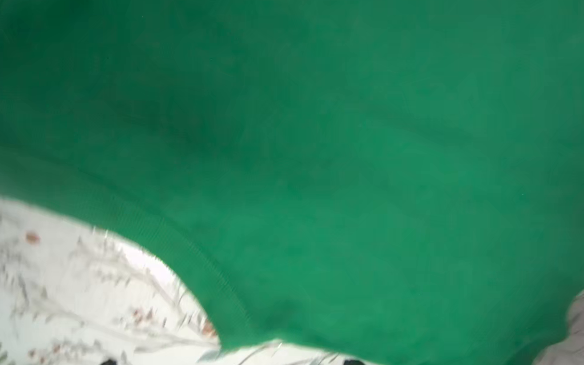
[request] Please report the distance between the lens and pixel column 346, row 70.
A. 27cm
B. 13cm
C. 19cm
[reply] C.
[request] Does pixel column 133, row 277 fall at a range of less than 10cm from the camera?
A. No
B. Yes
[reply] A.
[request] How far does pixel column 326, row 67 lie from the point of view of this shot?
A. 18cm
B. 3cm
C. 6cm
D. 10cm
[reply] A.
[request] Can you tell me whether pixel column 536, row 290 or pixel column 4, row 228 is closer to the camera?
A. pixel column 536, row 290
B. pixel column 4, row 228
[reply] B.
[request] Pick the farther one: pixel column 14, row 323 or pixel column 550, row 206.
A. pixel column 14, row 323
B. pixel column 550, row 206
[reply] B.
